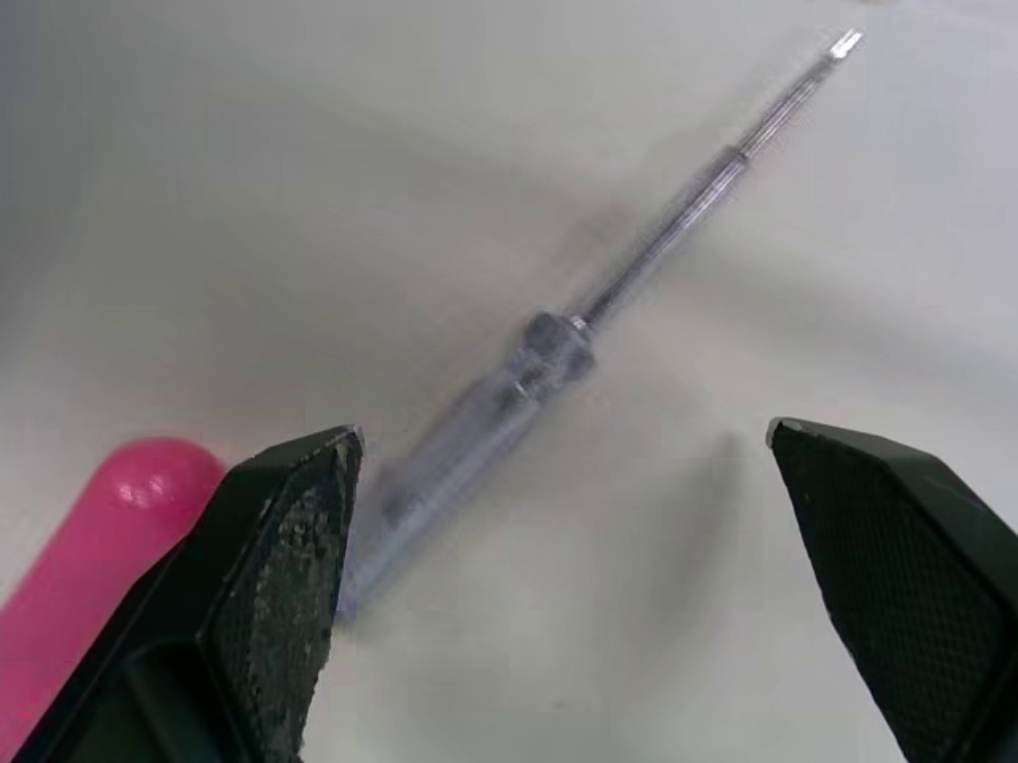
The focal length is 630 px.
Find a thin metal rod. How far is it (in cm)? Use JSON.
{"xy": [716, 182], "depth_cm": 9.9}
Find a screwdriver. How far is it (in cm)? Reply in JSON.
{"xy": [419, 488], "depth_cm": 10.6}
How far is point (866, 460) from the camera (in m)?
0.075
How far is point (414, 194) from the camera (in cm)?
10.0
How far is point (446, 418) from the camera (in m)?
0.104
